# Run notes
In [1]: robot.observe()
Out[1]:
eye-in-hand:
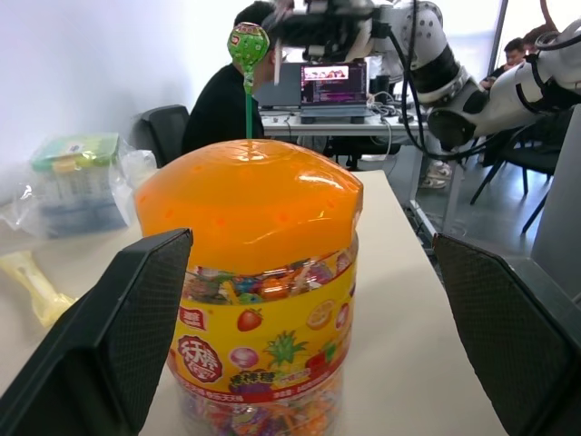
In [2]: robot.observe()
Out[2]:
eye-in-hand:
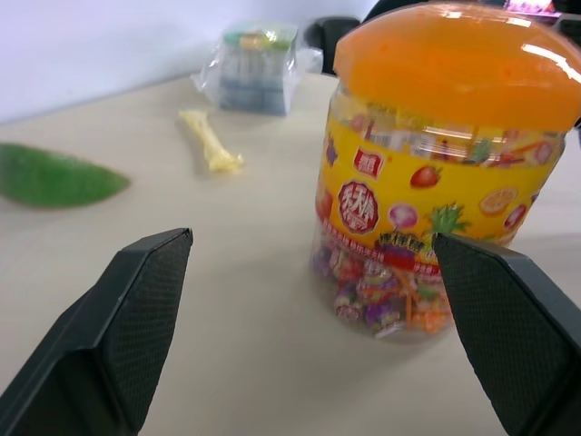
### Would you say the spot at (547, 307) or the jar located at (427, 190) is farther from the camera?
the jar located at (427, 190)

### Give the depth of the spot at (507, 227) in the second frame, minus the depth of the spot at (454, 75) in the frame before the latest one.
-22.2cm

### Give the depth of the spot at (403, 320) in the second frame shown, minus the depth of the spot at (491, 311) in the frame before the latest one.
16.4cm

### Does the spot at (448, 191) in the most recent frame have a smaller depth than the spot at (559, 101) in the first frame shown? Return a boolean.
true

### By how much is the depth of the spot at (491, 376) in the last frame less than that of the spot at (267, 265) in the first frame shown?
9.1cm

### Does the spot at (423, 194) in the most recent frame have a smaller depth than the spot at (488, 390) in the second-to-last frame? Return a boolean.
false

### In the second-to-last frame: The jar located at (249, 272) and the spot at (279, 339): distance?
4.5cm

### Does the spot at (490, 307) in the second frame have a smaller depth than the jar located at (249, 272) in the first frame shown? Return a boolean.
true

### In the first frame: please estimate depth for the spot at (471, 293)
8.2cm

